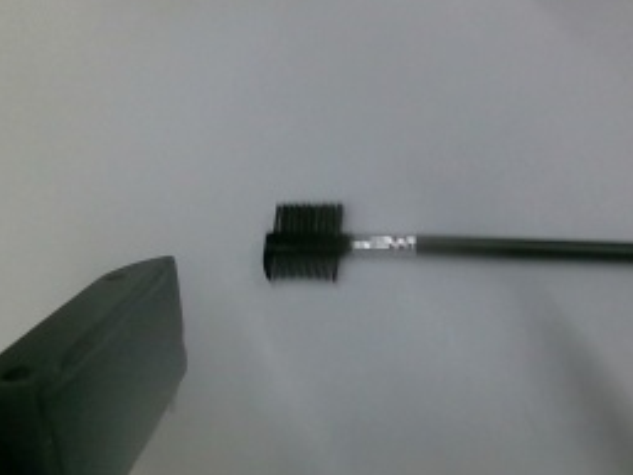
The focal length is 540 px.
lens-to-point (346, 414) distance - 0.156m
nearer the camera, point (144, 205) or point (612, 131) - Point (612, 131)
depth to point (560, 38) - 0.166m
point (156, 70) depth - 0.216m
